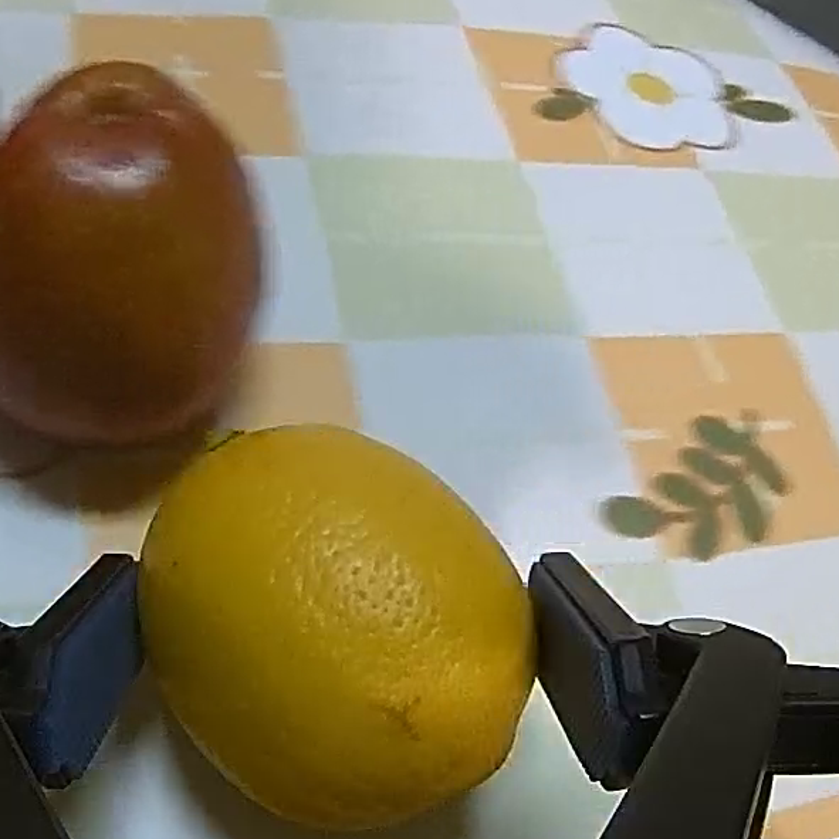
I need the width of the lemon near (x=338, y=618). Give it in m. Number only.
0.055
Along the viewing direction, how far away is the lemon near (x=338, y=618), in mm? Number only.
119
